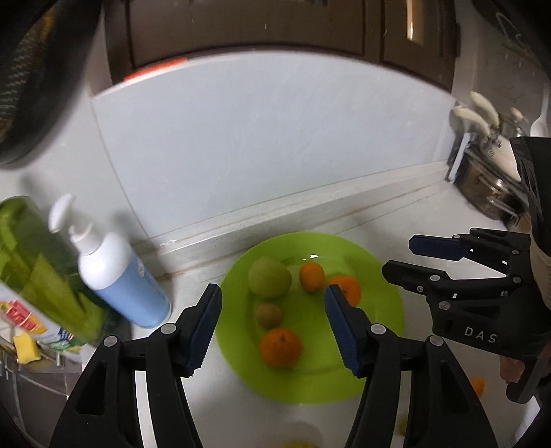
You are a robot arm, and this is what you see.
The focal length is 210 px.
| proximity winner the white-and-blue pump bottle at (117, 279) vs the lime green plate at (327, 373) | the white-and-blue pump bottle |
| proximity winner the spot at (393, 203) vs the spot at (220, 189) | the spot at (220, 189) |
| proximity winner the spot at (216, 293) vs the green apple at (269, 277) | the spot at (216, 293) |
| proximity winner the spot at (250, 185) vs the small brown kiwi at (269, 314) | the small brown kiwi at (269, 314) |
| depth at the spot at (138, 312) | 18 centimetres |
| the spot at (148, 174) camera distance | 19 centimetres |
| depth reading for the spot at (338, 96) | 21 centimetres |
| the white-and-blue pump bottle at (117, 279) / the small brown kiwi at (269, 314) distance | 15 centimetres |
